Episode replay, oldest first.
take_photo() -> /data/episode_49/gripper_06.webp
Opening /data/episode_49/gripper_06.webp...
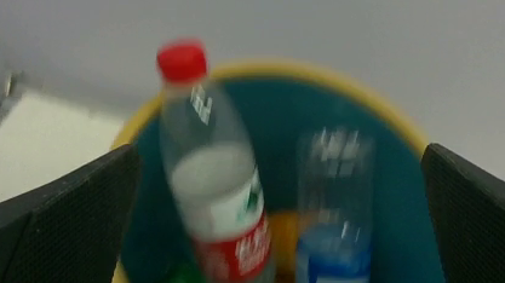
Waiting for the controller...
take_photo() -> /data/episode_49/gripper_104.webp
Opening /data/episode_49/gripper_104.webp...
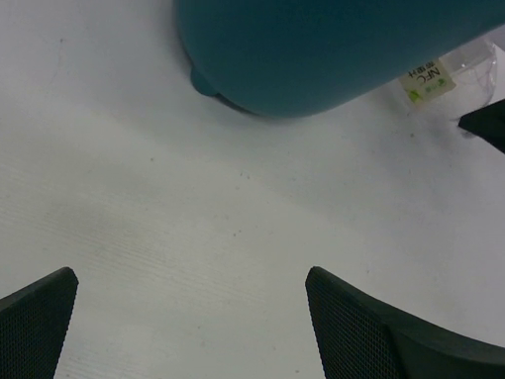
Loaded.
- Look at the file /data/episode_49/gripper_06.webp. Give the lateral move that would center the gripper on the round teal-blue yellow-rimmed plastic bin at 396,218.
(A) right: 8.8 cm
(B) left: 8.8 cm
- A
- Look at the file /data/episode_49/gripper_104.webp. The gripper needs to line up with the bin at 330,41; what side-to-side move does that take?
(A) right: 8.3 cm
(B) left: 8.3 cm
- A
